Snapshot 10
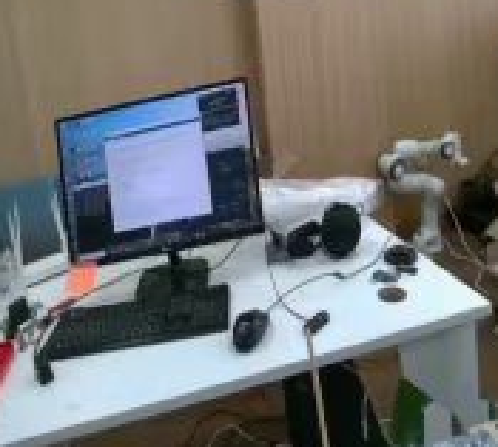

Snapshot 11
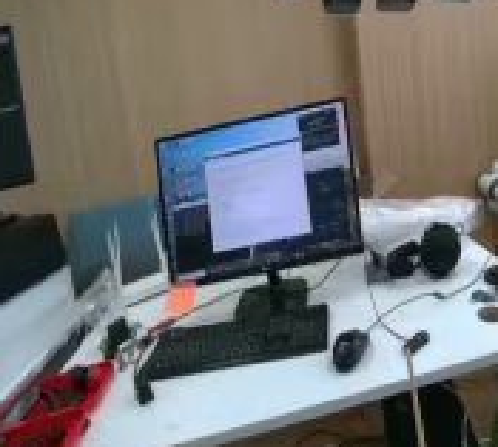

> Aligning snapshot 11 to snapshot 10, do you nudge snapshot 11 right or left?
Left.
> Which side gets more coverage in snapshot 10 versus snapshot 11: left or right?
Right.
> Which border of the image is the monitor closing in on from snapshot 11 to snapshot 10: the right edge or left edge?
Left edge.
